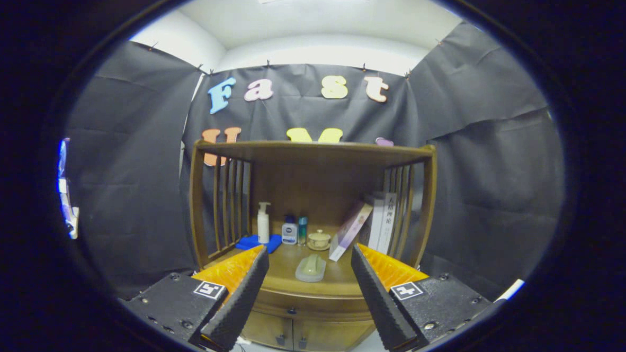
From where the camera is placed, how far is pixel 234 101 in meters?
1.095

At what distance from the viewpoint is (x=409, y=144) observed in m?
1.046

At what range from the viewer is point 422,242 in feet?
0.916

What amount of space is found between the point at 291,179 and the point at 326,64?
123.3 cm

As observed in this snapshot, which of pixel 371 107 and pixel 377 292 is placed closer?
pixel 377 292

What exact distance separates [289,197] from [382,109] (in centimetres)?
99.7

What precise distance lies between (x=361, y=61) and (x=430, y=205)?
5.292 feet

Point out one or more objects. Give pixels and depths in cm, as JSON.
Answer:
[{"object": "cabinet", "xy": [281, 268], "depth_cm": 42.6}]

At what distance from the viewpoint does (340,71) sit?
3.759 feet

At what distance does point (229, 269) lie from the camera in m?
0.090

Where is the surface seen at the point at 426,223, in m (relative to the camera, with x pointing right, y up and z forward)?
(0.240, -0.112, 0.288)

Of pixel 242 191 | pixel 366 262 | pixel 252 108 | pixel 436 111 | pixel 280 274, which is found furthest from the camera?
pixel 252 108

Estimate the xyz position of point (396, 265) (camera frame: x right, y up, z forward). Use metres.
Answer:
(0.060, -0.073, 0.094)

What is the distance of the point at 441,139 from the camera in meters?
0.812

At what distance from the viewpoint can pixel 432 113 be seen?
0.881 meters

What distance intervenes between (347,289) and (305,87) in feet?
4.454

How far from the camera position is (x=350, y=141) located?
3.492 ft

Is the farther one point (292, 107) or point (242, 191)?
point (292, 107)
